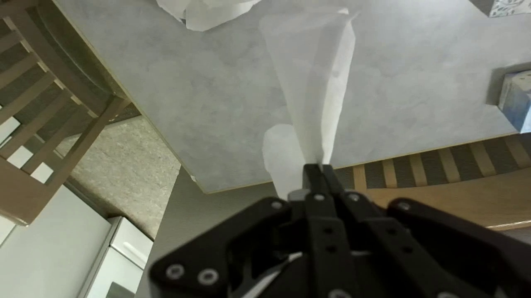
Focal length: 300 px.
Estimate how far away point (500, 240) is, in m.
0.100
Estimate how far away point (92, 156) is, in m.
2.035
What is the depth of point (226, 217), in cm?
90.5
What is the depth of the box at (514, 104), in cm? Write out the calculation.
Physical span ≈ 8.8 cm
Edges: (514, 73), (514, 127)
Apparent span = 127 - 73 = 54 px
Distance from the camera = focal length · physical span / apparent span = 300 · 8.8 / 54 = 48.9 cm
